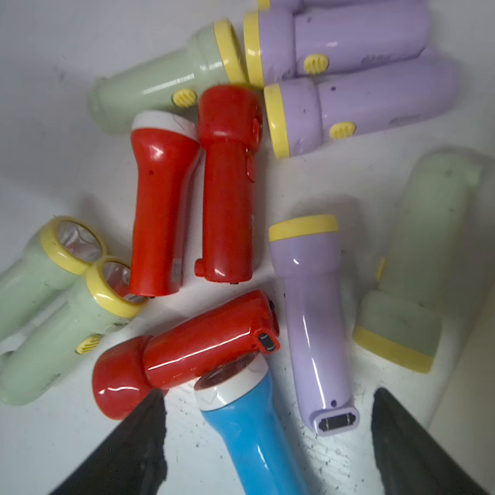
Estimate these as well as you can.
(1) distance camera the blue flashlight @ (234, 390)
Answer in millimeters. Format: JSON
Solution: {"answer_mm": 161}
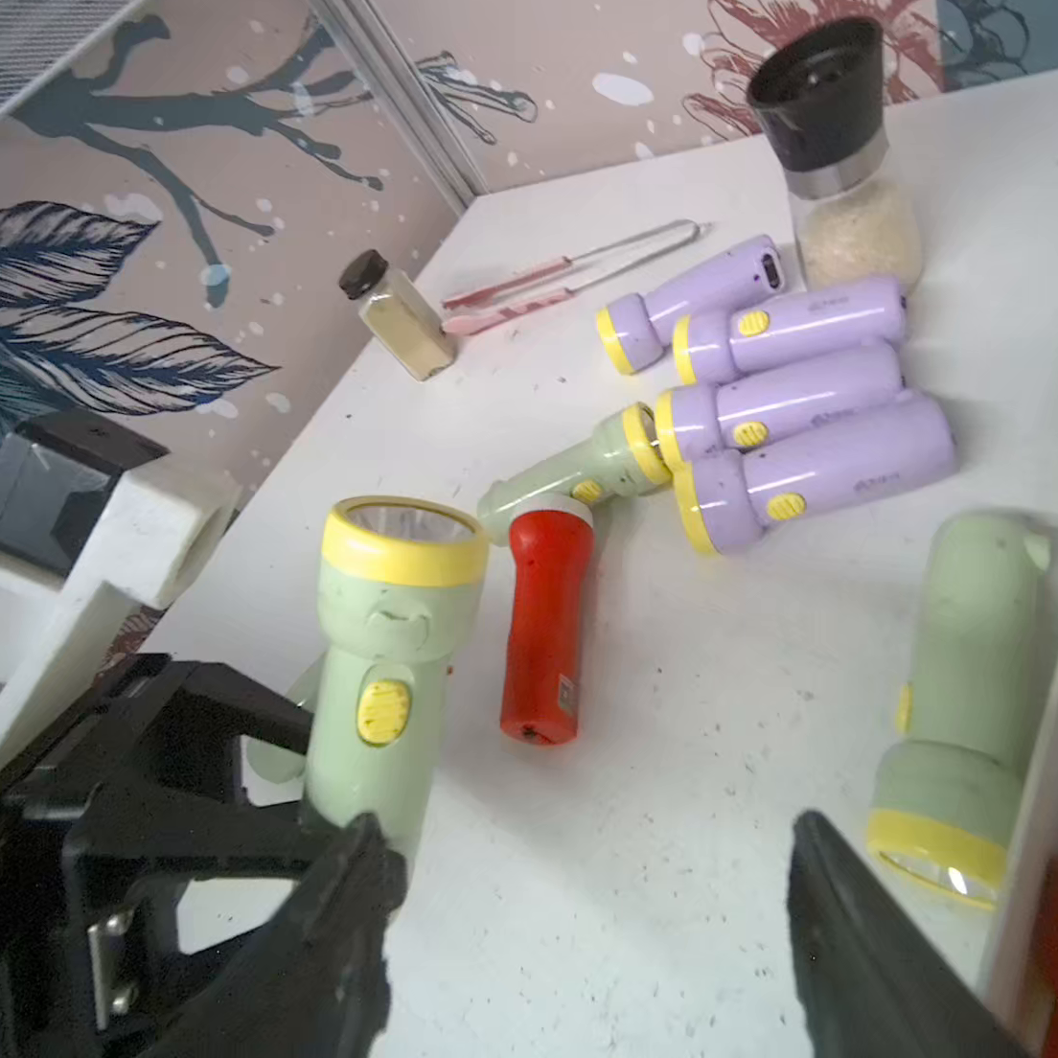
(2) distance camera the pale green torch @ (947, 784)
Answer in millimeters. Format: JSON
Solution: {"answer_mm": 195}
